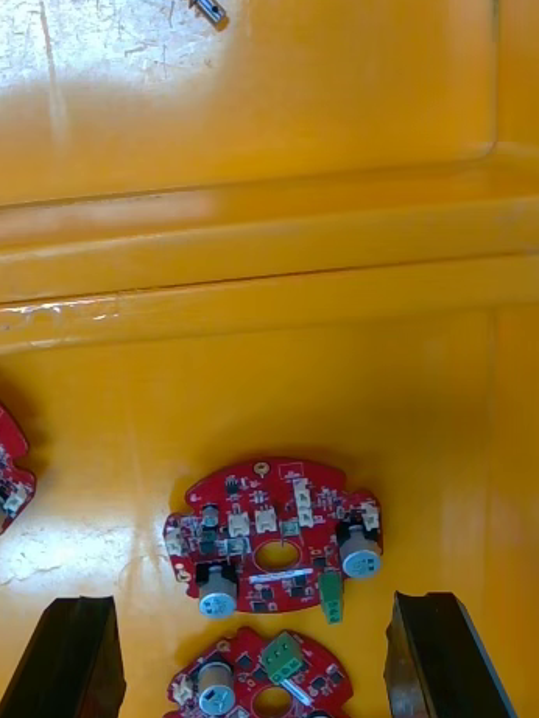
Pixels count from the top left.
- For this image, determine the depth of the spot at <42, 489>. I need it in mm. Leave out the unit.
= 262
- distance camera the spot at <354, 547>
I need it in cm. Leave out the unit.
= 25.2
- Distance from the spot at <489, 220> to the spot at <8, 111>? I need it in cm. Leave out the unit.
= 16.4
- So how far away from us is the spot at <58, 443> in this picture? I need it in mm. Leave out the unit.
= 255
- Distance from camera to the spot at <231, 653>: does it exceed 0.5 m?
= no
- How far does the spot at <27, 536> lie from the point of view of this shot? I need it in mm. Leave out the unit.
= 271
